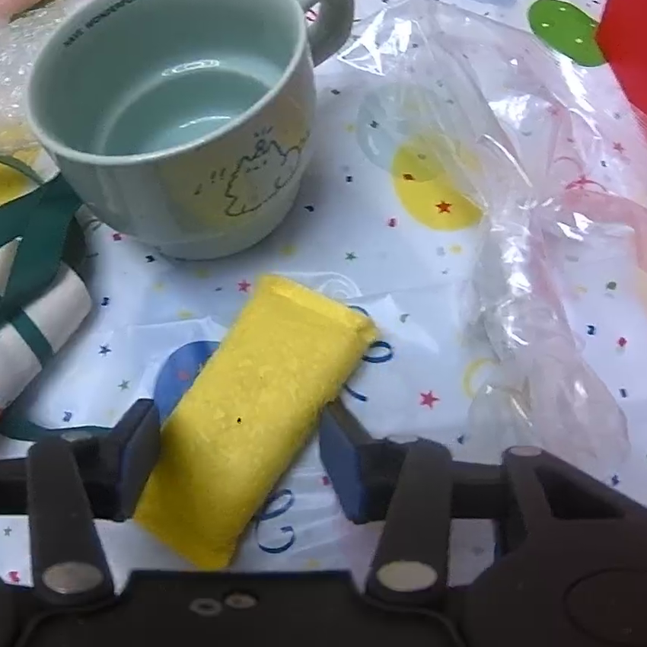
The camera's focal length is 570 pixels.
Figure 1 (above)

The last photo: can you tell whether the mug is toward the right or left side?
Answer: left
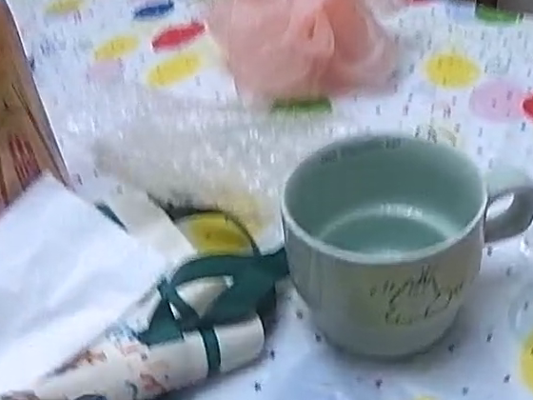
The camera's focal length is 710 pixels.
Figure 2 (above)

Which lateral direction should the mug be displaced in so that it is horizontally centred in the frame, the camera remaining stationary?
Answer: left
